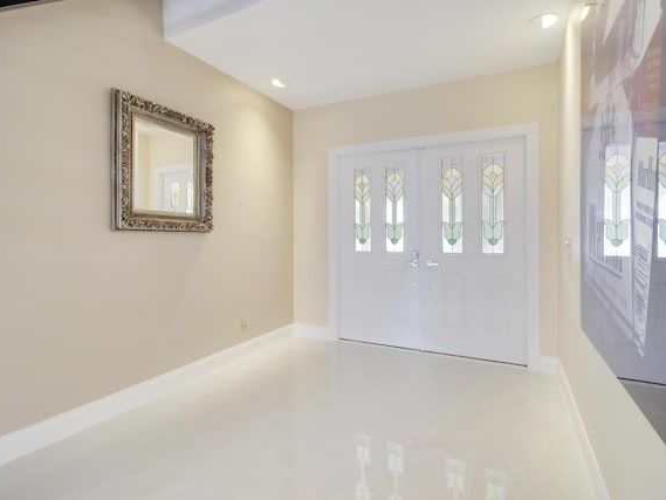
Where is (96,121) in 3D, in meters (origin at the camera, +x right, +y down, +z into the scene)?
(-1.53, -0.83, 2.36)

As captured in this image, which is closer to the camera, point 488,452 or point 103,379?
point 488,452

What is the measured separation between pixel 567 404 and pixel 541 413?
0.86 ft

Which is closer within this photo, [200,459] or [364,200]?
[200,459]

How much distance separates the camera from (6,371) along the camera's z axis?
194 centimetres

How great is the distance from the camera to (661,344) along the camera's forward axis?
0.84m

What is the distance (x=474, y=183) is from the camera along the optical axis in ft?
11.7

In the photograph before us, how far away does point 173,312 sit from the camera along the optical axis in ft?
9.59

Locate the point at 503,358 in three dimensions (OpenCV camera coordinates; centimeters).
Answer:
(160, 102, 350)

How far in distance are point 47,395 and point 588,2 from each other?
11.6ft

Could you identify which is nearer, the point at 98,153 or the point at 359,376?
the point at 98,153

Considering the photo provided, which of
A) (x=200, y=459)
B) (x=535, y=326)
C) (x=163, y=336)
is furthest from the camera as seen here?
(x=535, y=326)

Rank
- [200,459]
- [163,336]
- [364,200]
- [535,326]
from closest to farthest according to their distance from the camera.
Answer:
1. [200,459]
2. [163,336]
3. [535,326]
4. [364,200]

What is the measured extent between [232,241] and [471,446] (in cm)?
255

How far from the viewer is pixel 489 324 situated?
355 cm

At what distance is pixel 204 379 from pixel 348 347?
5.14 ft

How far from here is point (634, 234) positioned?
1.02 meters

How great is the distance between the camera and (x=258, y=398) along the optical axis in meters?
2.72

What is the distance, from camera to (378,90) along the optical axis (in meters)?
3.85

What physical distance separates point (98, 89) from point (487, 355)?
12.5ft

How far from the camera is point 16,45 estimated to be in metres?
1.97

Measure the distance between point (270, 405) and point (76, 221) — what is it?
69.0 inches

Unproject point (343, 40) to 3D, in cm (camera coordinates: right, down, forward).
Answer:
(8, -161, 285)
